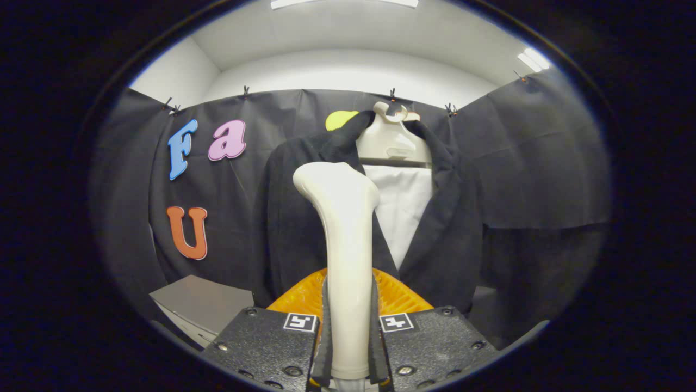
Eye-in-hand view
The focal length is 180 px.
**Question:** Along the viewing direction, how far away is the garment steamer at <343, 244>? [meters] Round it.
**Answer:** 0.11 meters

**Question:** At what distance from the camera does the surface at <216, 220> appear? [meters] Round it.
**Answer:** 0.57 meters

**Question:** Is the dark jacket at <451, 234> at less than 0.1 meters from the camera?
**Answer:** no

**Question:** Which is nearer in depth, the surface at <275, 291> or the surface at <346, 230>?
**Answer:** the surface at <346, 230>

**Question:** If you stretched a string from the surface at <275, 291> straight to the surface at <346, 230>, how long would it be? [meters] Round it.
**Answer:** 0.20 meters

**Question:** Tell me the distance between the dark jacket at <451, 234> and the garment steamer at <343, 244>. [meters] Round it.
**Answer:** 0.20 meters

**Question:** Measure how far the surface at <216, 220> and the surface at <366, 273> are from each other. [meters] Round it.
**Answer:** 0.75 meters

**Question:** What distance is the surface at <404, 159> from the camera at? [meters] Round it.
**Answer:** 0.27 meters

